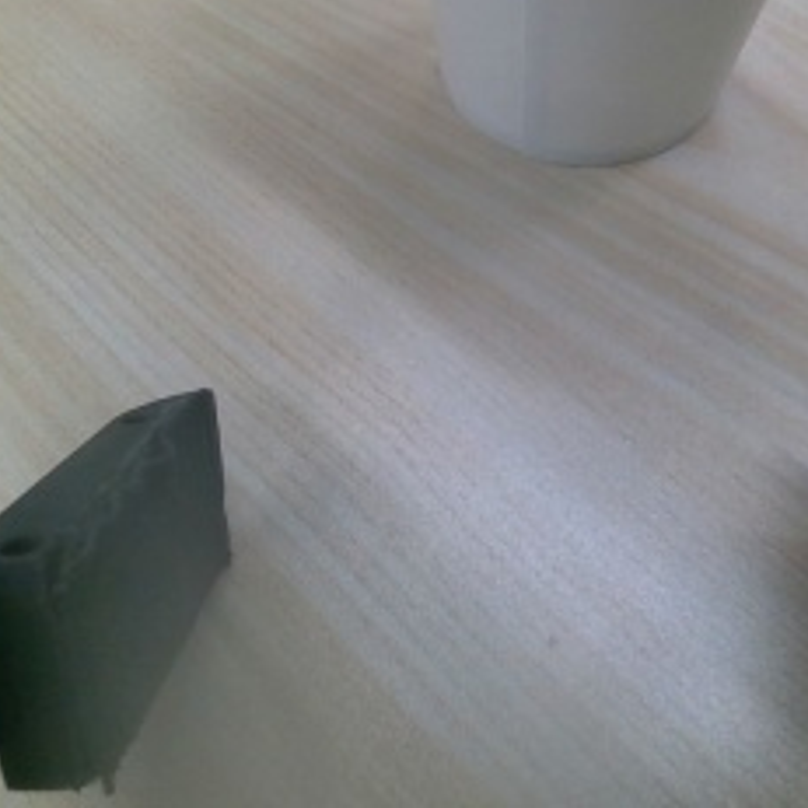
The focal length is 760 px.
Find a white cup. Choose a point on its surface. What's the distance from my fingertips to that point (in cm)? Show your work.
Where the fingertips would meet: at (524, 432), depth ≈ 11.2 cm
White cup: at (585, 50), depth ≈ 12.0 cm
Forward = object depth - fingertip depth = 12.0 - 11.2 = 0.8 cm
Right of the fingertips ≈ 1.1 cm
Down from the fingertips ≈ -6.0 cm
Straight-line distance = sqrt(forward^2 + right^2 + down^2) = sqrt(0.8^2 + 1.1^2 + (-6.0)^2) = 6.2 cm
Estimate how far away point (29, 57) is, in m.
0.153
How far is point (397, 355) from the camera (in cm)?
12.0
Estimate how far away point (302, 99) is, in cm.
14.7
